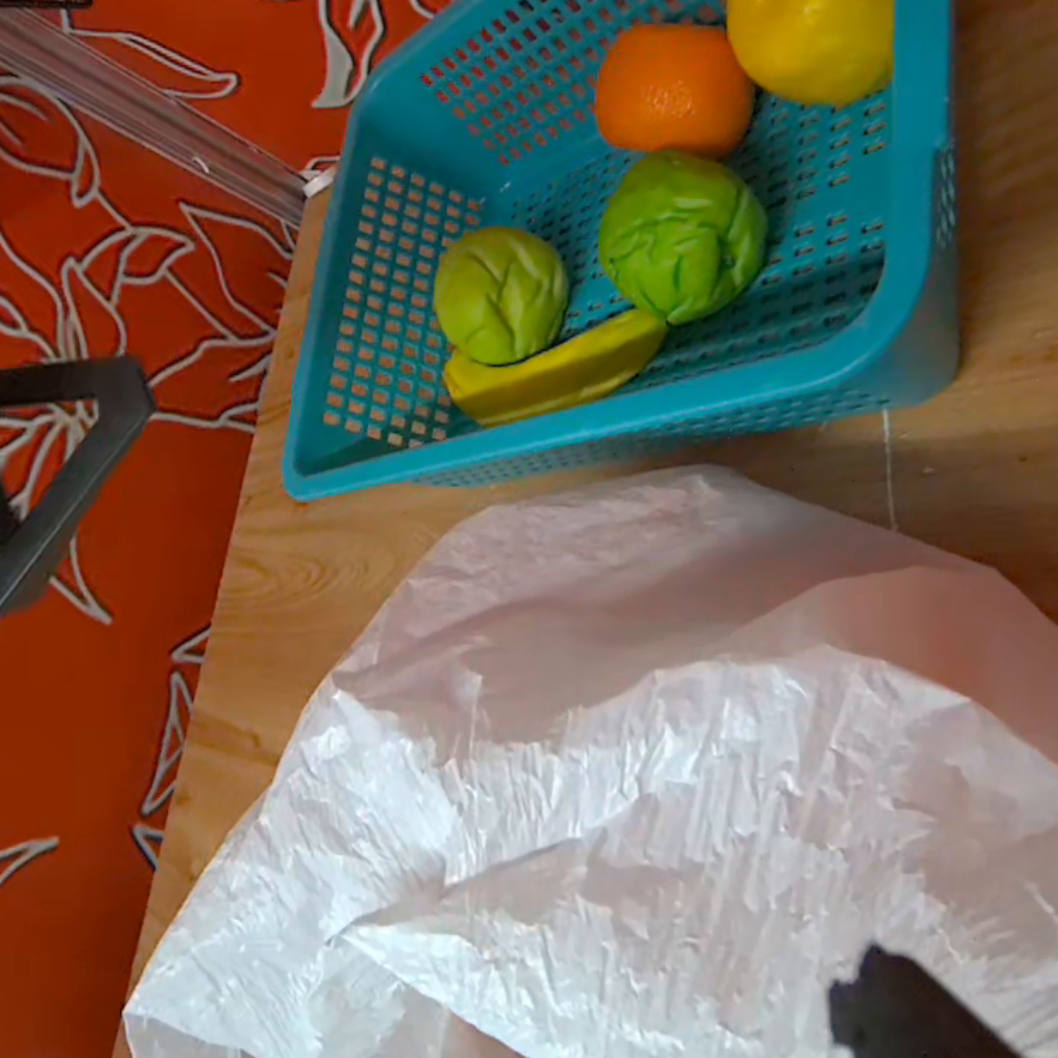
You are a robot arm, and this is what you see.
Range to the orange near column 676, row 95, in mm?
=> It's about 430 millimeters away.
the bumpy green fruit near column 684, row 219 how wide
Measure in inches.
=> roughly 2.8 inches
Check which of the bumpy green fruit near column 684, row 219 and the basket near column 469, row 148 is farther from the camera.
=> The basket is farther.
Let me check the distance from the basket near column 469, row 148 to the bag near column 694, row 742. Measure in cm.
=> approx 43.4 centimeters
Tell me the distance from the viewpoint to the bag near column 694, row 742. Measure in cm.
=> That's 24.5 centimeters.
